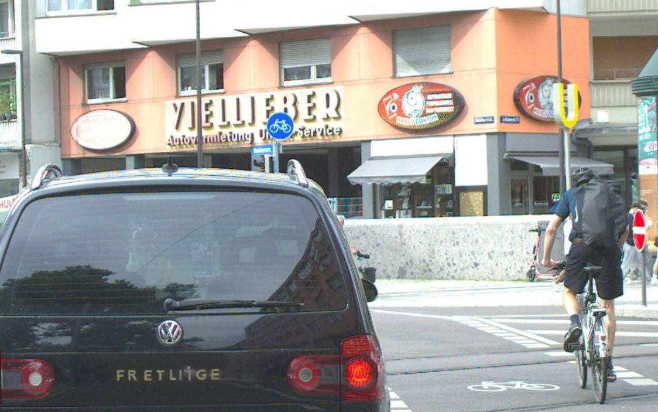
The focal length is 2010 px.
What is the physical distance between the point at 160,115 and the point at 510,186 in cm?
1406

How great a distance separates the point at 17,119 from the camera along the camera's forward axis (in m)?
67.2

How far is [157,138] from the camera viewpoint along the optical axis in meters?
64.4

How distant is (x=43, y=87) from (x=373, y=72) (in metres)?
13.4

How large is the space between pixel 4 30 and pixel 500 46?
21.3 m

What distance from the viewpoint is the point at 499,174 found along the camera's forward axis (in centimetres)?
5539

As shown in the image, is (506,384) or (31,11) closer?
(506,384)

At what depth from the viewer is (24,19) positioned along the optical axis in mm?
69309

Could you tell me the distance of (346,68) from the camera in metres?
59.8

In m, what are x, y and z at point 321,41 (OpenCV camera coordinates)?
(-0.24, -4.84, 59.83)

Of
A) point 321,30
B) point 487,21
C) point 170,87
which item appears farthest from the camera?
point 170,87

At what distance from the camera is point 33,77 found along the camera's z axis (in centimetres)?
6832

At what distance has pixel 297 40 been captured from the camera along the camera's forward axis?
60295 mm

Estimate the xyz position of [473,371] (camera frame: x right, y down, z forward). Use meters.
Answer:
(1.40, 1.59, 19.48)

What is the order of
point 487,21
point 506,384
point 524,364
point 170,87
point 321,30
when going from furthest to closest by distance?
point 170,87 > point 321,30 > point 487,21 > point 524,364 > point 506,384

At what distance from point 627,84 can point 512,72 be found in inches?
187

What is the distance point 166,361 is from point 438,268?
134ft

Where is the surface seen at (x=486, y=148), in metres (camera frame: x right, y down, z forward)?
(4.36, -1.57, 55.68)

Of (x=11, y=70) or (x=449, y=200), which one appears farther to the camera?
(x=11, y=70)

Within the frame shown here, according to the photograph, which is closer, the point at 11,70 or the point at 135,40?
the point at 135,40

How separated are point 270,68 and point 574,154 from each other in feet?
33.1

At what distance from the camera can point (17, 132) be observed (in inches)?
2643

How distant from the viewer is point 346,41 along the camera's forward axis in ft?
194
